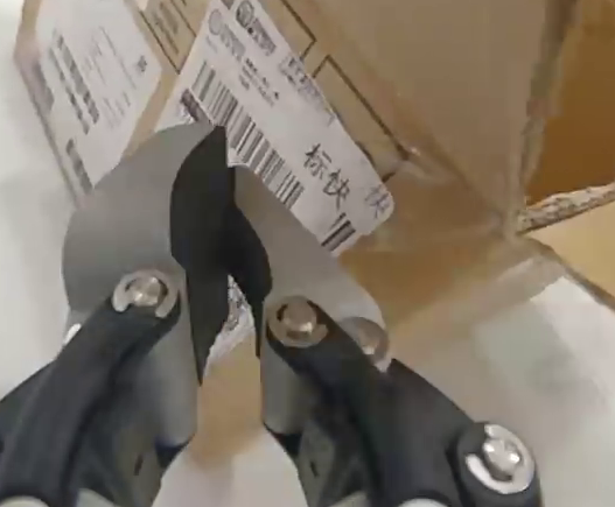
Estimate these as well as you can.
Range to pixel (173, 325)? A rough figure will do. approximately 3 inches
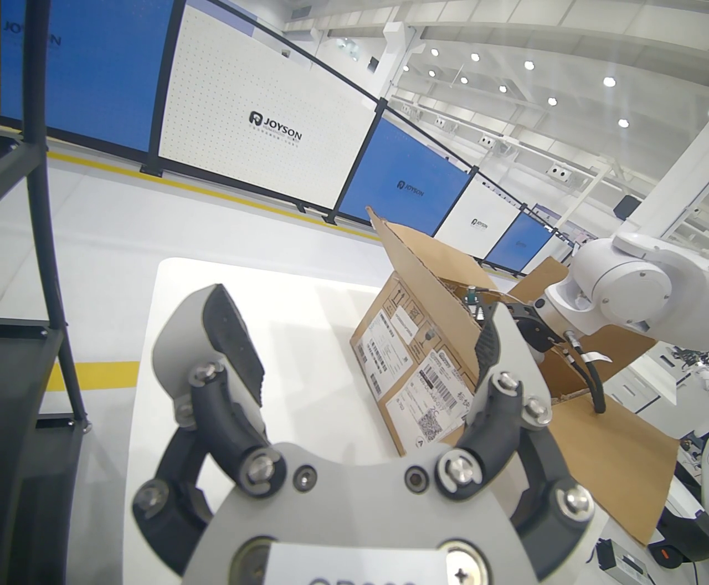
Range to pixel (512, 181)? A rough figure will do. approximately 225 inches
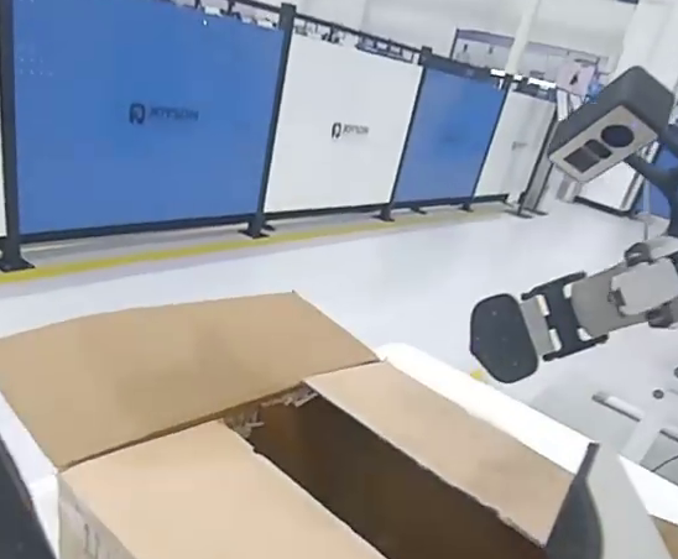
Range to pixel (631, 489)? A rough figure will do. approximately 4 inches
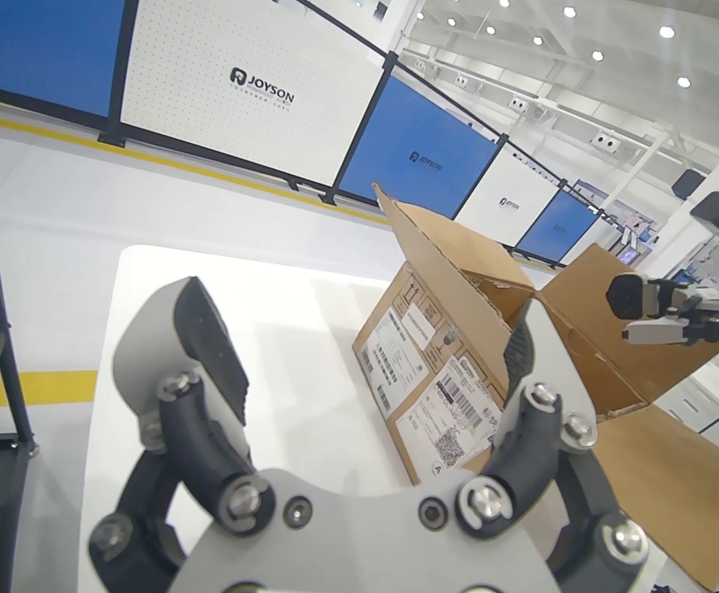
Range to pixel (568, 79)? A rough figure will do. approximately 205 inches
